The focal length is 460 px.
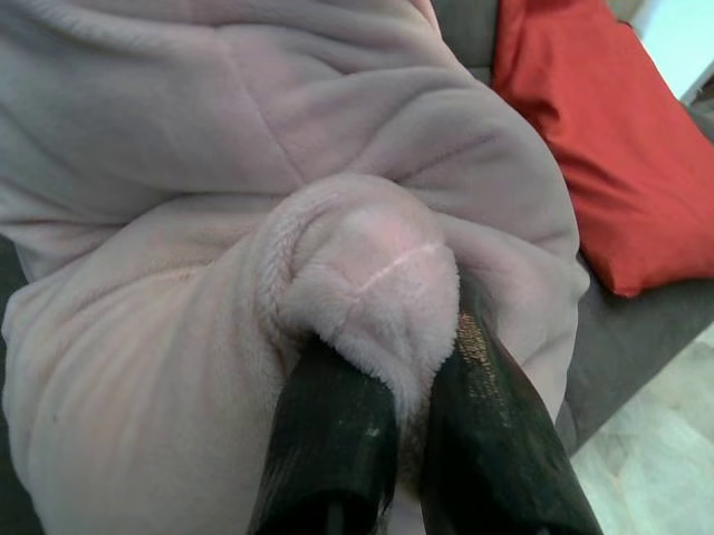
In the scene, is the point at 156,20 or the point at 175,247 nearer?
the point at 156,20

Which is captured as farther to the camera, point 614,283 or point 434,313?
point 614,283

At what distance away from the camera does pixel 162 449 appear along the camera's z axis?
88 mm

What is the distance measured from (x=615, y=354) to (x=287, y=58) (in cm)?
65.5

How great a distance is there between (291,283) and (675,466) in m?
1.282

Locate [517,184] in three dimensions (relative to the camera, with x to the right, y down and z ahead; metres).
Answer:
(0.038, -0.019, 0.110)

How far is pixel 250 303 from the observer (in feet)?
0.244

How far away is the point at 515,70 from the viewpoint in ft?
2.476

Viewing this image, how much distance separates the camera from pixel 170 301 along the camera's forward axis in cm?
10.3

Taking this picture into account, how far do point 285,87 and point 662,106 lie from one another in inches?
35.20

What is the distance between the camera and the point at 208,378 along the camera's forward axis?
0.274 ft

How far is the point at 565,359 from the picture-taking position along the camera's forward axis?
0.416 feet

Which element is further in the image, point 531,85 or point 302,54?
point 531,85

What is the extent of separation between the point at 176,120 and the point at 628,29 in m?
1.015

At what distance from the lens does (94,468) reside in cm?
9.5

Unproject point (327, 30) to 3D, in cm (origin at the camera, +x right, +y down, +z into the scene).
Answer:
(-0.7, -5.4, 10.5)

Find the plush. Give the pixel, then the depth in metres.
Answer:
(368, 268), 0.063 metres

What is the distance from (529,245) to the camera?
0.107 m
